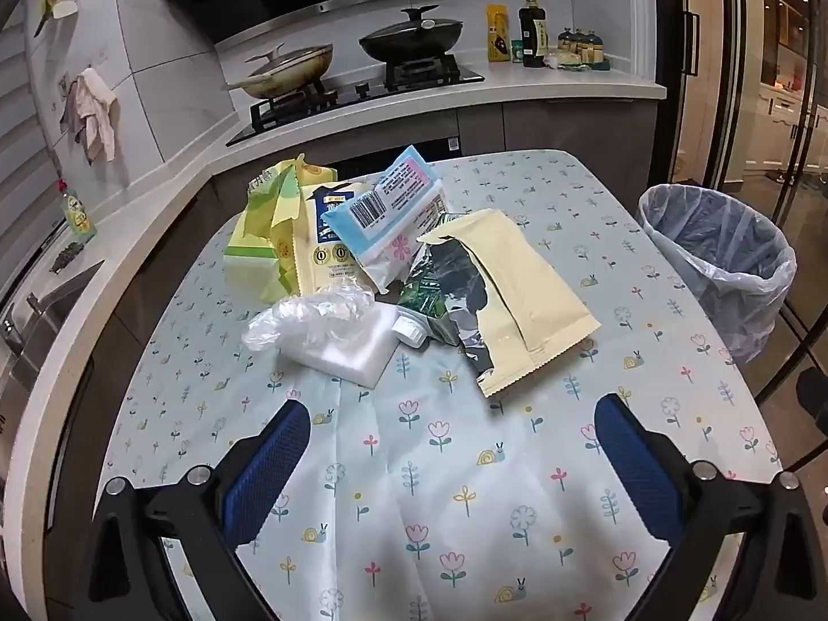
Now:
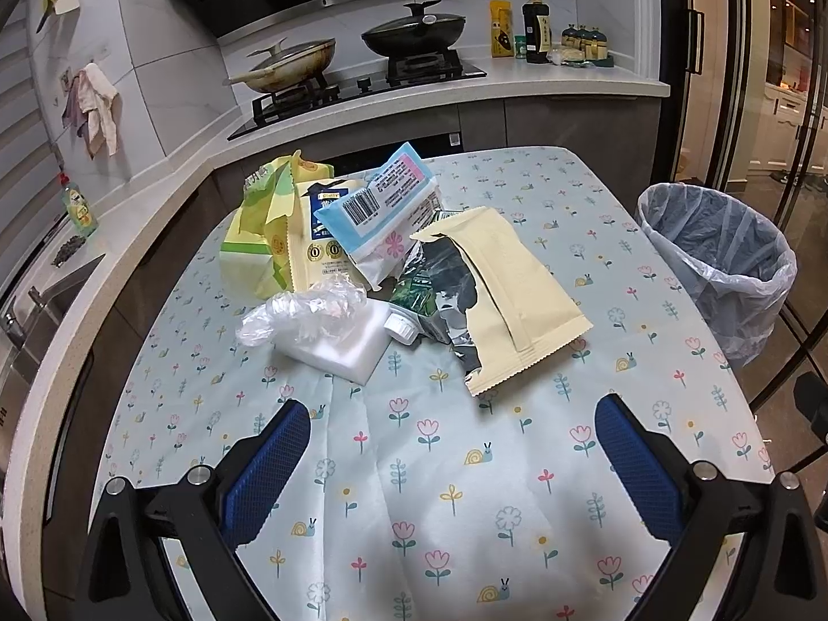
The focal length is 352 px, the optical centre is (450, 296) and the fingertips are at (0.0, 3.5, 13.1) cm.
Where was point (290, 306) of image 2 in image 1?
[298, 309]
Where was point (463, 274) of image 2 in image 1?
[471, 276]
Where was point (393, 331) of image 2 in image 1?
[401, 334]
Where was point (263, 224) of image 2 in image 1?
[268, 227]
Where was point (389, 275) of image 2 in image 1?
[395, 278]
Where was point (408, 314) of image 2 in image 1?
[416, 316]
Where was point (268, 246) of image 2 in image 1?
[274, 249]
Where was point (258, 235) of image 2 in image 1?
[264, 238]
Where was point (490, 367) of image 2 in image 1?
[501, 367]
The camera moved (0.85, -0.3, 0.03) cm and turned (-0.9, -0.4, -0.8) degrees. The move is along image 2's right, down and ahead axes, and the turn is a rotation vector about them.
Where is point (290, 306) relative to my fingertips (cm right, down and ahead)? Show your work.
Match in image 1: (298, 309)
Lens distortion: too large to triangulate
Depth by eye ≈ 24.9 cm
Right of the camera ≈ -12.2 cm
Down from the camera ≈ 0.8 cm
Offset = (right, down, depth) - fingertips = (-12.2, 0.8, 24.9) - (0.0, 3.5, 13.1) = (-12.2, -2.7, 11.8) cm
If I closed now, would that point be between the fingertips? no
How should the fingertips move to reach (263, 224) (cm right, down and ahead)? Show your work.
Match in image 1: (268, 227)
Lens distortion: too large to triangulate
Depth by eye ≈ 28.2 cm
Right of the camera ≈ -16.9 cm
Down from the camera ≈ -6.6 cm
Offset = (right, down, depth) - fingertips = (-16.9, -6.6, 28.2) - (0.0, 3.5, 13.1) = (-16.9, -10.1, 15.1) cm
If I closed now, would that point be between the fingertips? no
